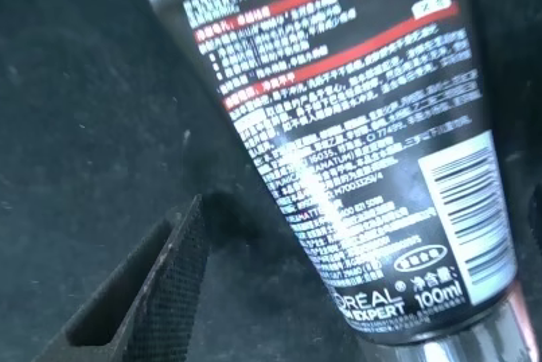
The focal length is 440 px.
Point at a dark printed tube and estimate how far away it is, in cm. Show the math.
Position in the image: (357, 140)
Endpoints: (283, 215), (482, 95)
Size in pixels = √((482 - 283)² + (215 - 95)²) = 232 px
Real size ≈ 5.3 cm
Distance = focal length × real size / size in pixels = 440 × 5.3 / 232 = 10.1 cm
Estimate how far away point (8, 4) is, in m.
0.102
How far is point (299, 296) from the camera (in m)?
0.144
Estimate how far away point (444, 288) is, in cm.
9.9
